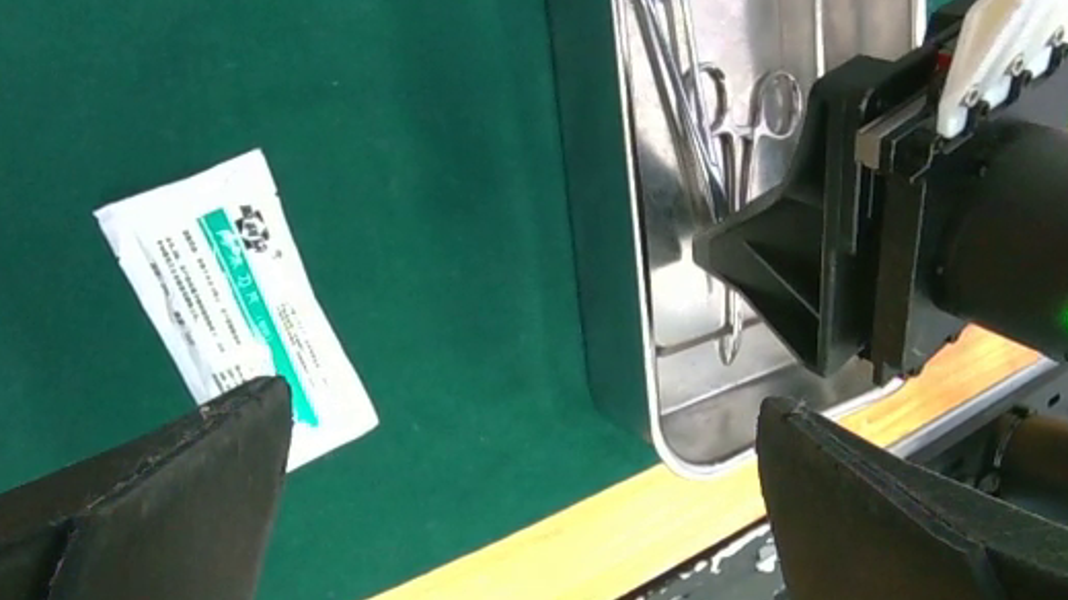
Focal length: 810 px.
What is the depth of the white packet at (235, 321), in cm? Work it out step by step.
Real size ≈ 4.3 cm
Opposite edges: (170, 350), (311, 288)
Size in pixels = sqrt((311 - 170)^2 + (350 - 288)^2) = 154 px
Depth = focal length * real size / size in pixels = 810 * 4.3 / 154 = 22.6 cm
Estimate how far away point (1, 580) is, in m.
0.069
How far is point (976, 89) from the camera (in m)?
0.192
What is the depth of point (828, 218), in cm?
22.4
